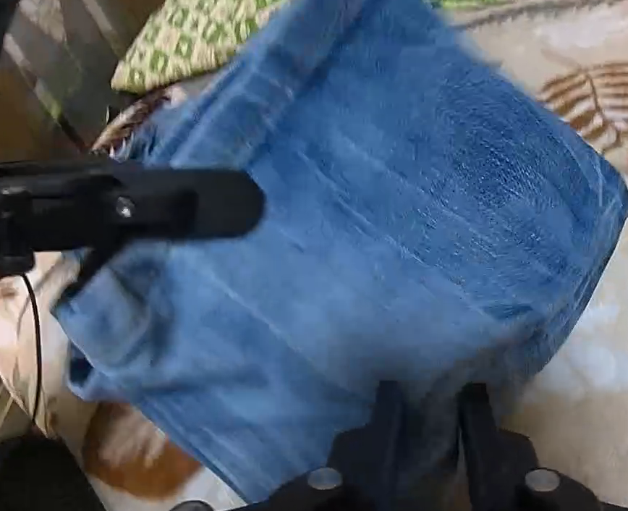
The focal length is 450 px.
Query: As seen in the photo, which lies farther from the camera: pixel (589, 123) or pixel (247, 305)?
Result: pixel (589, 123)
Query: How far are pixel (451, 383) and pixel (247, 305) from each other? Roughly is fine.
Result: 2 inches
Query: How far off is pixel (295, 111) from whoever took this picture? Roughly is fine.
Result: 5 inches
Query: What distance separates pixel (429, 122) from the camera? Roughly is fine.
Result: 5 inches
Query: distance from pixel (429, 122) to pixel (302, 359)? Roughly is fine.
Result: 3 inches
Query: Estimate depth: pixel (108, 250). Roughly is fine.
Result: 5 inches
Query: How far is pixel (302, 359) from where the picture was taken? Roughly is fine.
Result: 5 inches
Query: the camera and pixel (451, 383) less than 7 inches apart?
Result: yep
